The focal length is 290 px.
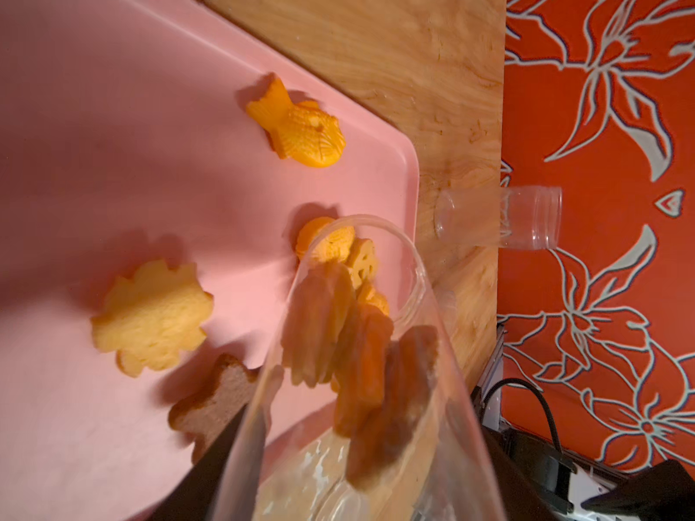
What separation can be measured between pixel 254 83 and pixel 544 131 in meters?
0.64

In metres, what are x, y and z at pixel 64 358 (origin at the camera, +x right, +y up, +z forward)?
(-0.106, -0.034, 0.110)

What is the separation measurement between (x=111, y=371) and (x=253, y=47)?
6.11 inches

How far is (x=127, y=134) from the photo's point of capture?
0.12 m

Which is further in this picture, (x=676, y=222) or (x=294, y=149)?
(x=676, y=222)

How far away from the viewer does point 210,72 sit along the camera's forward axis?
0.14 metres

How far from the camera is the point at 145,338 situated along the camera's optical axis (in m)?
0.12

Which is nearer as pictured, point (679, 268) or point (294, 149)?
point (294, 149)

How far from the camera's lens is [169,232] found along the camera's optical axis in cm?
13.2

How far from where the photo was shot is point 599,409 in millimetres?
668

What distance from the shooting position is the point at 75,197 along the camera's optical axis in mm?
107

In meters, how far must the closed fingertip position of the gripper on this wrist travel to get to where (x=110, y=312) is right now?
0.09

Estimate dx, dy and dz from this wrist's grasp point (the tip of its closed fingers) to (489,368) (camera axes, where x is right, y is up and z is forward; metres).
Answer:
(0.304, -0.169, 0.536)

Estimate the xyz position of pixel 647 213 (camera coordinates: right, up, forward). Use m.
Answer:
(0.544, 0.079, 0.524)

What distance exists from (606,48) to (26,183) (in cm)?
75.8

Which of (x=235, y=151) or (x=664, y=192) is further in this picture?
(x=664, y=192)

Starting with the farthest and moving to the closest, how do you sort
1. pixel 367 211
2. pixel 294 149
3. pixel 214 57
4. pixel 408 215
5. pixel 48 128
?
pixel 408 215 > pixel 367 211 > pixel 294 149 > pixel 214 57 > pixel 48 128

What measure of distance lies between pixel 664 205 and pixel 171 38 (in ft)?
2.43

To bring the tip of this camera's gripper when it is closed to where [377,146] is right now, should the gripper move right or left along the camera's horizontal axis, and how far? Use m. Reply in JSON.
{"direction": "right", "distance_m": 0.026}

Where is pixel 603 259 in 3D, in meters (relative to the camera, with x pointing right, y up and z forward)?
(0.514, 0.002, 0.585)

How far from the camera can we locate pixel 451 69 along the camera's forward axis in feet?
1.17

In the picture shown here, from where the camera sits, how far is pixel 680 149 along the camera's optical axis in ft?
1.56

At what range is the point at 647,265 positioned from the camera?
544 mm

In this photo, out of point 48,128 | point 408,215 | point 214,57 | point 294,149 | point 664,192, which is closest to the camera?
point 48,128

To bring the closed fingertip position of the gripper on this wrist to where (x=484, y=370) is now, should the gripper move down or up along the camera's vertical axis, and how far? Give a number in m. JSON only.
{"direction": "down", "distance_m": 0.167}

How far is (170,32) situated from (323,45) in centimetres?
10.3

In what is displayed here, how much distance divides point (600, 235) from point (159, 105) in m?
0.74
